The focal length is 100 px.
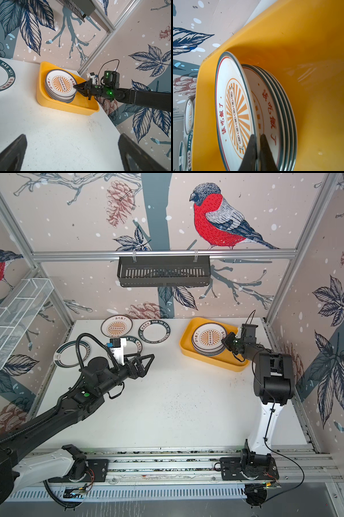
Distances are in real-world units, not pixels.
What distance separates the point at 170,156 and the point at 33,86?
0.80 m

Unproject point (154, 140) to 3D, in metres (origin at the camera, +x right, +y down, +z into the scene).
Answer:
(0.395, 0.303, 0.632)

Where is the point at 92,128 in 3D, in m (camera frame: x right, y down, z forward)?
(0.030, 0.209, 0.510)

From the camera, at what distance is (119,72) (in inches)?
28.71

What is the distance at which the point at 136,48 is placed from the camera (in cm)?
66.8

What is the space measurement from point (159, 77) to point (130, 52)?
215 millimetres

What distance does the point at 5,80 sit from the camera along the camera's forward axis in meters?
0.34

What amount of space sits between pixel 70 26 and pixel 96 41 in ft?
0.91

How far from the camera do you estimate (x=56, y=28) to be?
0.50 m

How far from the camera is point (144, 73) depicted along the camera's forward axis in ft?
2.12

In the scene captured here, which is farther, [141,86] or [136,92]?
[141,86]

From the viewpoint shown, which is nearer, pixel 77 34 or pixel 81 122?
pixel 81 122

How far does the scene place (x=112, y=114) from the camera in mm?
770

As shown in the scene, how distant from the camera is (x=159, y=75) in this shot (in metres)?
0.60

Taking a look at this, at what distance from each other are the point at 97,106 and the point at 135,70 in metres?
0.34

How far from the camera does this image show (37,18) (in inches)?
15.99

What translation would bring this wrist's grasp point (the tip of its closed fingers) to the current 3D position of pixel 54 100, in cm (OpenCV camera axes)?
(-10.8, 0.6, 26.4)

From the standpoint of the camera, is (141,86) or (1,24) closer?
(1,24)

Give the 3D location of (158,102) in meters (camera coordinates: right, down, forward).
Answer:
(0.239, 0.052, 0.359)

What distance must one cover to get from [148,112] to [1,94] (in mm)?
762

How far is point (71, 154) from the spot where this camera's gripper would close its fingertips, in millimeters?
317

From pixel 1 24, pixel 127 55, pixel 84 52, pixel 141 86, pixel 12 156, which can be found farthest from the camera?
pixel 84 52

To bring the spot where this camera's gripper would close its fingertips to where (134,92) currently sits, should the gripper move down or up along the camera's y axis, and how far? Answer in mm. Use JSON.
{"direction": "up", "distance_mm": 23}

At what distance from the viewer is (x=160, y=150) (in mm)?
620

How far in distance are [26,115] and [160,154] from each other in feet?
2.46

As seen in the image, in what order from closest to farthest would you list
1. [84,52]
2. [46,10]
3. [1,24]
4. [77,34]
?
[1,24] < [46,10] < [77,34] < [84,52]

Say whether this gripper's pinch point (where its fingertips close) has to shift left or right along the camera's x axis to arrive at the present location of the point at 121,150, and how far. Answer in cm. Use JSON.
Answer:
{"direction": "right", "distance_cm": 4.7}
